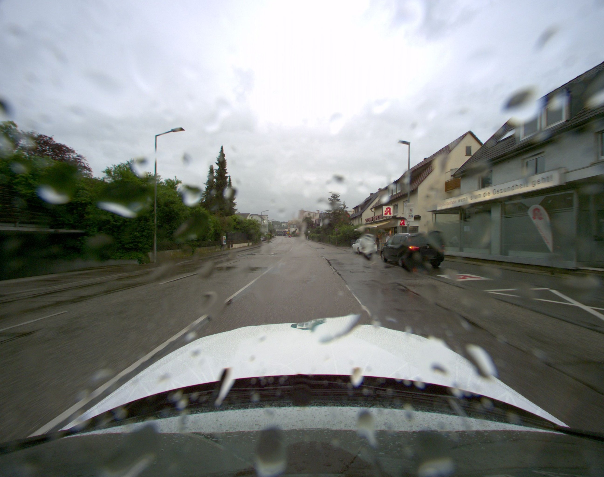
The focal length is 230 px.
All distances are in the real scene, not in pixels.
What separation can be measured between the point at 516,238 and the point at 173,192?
2208 cm

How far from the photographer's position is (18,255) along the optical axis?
13.4 metres

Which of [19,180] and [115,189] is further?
[115,189]

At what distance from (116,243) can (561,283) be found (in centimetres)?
2028

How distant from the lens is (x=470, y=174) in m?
15.6

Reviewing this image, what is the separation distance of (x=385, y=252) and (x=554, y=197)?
799cm

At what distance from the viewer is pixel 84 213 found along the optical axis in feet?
44.9

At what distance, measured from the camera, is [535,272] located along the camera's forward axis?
822 cm

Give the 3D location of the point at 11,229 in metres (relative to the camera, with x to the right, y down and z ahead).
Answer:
(-13.65, -0.34, 10.48)

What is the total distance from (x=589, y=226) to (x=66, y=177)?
88.3ft

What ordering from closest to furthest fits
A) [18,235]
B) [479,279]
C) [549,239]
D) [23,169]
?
[479,279], [549,239], [23,169], [18,235]

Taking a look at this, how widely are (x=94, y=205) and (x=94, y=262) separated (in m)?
3.92

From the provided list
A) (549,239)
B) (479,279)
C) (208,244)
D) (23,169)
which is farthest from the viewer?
(208,244)

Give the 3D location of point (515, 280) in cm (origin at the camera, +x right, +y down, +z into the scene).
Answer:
(661, 135, 715)

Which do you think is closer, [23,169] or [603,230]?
[603,230]

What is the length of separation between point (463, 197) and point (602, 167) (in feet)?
18.3

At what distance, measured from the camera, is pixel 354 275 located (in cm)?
914

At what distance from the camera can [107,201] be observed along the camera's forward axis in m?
13.7

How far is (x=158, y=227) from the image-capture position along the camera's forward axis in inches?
666

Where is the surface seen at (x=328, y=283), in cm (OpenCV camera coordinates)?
(76, 154, 758)

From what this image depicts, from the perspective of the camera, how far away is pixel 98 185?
1586cm

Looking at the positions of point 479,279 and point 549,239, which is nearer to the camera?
point 479,279

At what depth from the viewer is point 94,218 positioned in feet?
42.0
